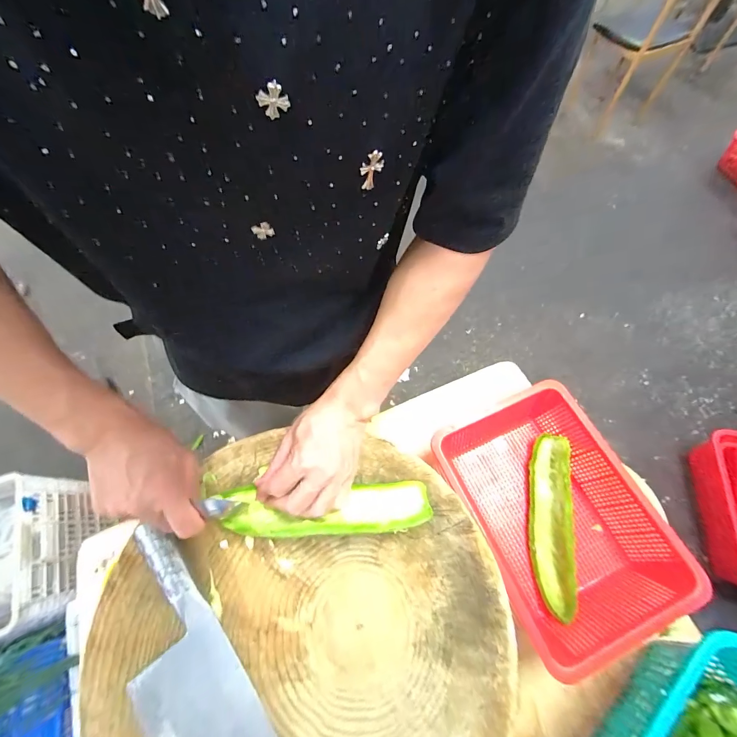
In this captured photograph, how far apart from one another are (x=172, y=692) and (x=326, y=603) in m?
0.15

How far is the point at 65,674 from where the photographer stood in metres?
0.88

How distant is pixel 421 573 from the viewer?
0.35 metres

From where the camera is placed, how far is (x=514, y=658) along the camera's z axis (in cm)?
31.0

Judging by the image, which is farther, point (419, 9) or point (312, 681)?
point (312, 681)

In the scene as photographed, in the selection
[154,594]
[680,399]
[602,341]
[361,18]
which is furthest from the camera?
[602,341]

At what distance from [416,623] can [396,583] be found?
0.04 meters

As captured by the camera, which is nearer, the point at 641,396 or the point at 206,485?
the point at 206,485

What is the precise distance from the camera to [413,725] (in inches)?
11.69

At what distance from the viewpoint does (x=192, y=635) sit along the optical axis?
31.9cm

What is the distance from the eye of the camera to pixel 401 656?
32.0 centimetres

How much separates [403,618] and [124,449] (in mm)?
317

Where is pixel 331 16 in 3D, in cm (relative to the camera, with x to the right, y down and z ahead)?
(-1.7, -16.0, 14.9)

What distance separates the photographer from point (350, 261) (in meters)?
0.30

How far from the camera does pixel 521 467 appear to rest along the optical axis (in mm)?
522

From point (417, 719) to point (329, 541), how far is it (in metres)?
0.17

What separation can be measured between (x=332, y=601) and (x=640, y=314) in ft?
5.64

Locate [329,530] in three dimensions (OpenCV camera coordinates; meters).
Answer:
(-0.039, 0.164, 0.331)

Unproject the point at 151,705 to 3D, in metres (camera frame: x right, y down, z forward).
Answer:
(-0.196, 0.305, 0.296)

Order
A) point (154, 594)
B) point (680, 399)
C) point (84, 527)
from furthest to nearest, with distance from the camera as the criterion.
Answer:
point (680, 399) > point (84, 527) > point (154, 594)

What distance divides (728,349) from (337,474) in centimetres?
188.1

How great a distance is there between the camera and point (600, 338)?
1536 mm
